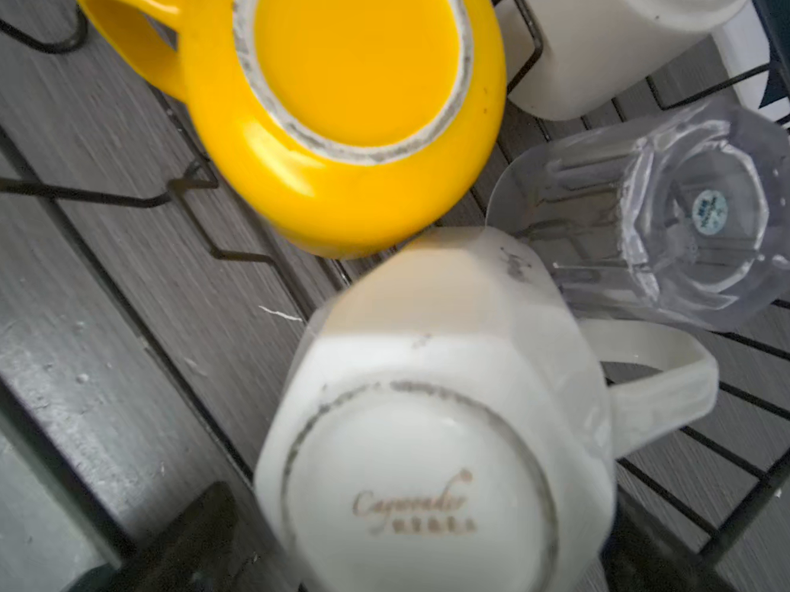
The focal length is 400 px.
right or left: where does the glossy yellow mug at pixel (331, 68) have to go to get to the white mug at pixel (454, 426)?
right

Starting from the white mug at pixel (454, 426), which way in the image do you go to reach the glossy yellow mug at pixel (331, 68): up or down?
up

